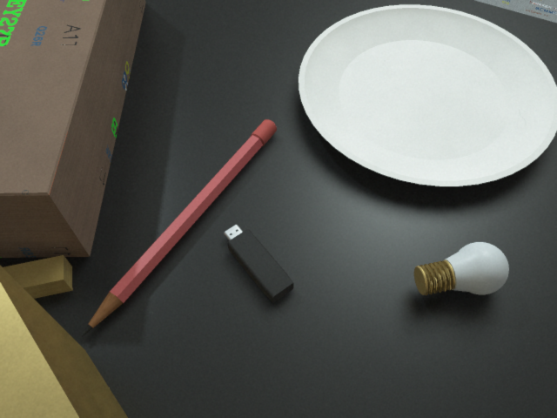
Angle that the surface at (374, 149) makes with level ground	20°
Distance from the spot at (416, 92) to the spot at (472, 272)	13.0 cm
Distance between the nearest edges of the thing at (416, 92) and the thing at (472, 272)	3.4 cm
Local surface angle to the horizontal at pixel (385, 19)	25°
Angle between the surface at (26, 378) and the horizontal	0°
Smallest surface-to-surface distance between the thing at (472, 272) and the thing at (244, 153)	10.4 cm
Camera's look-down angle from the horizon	56°
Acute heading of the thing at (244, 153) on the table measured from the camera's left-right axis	57°
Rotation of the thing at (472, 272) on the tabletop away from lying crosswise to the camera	12°
